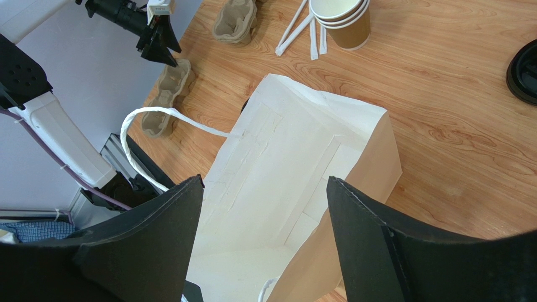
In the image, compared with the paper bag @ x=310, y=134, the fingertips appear lower.
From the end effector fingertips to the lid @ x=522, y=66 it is 406 mm.
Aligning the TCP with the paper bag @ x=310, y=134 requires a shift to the right.
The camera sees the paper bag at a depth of 369 mm.
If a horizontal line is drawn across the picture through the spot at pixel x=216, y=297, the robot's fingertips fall above it.
